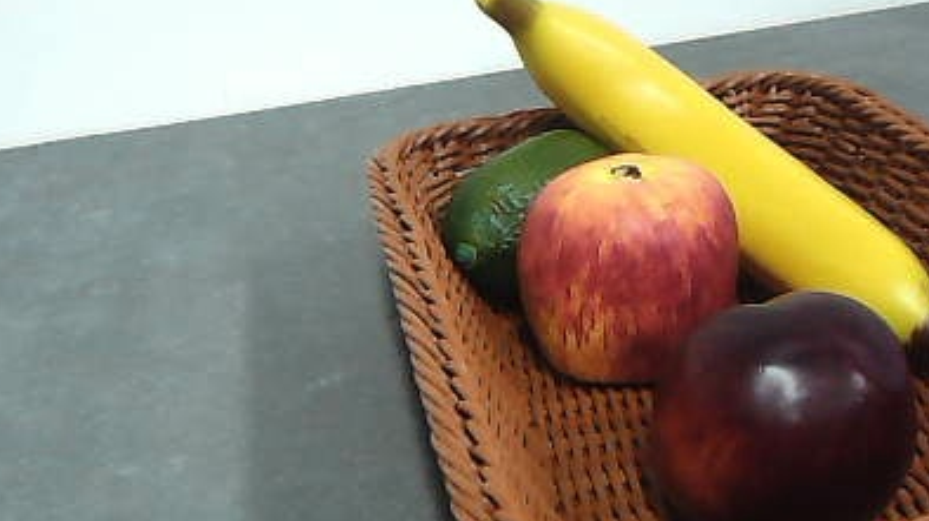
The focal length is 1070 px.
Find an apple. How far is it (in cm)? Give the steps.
Location: (630, 234)
Endpoints: (629, 154), (629, 380)
Size in pixels = 380 - 154 = 226 px
Actual size ≈ 7.2 cm
Distance = focal length × actual size / size in pixels = 1070 × 7.2 / 226 = 34.1 cm
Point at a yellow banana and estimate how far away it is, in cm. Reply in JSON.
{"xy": [802, 234], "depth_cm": 35.0}
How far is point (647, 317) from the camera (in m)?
0.326
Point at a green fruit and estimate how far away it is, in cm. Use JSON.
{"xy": [493, 196], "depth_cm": 38.3}
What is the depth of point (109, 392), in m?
0.420
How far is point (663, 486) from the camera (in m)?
0.288
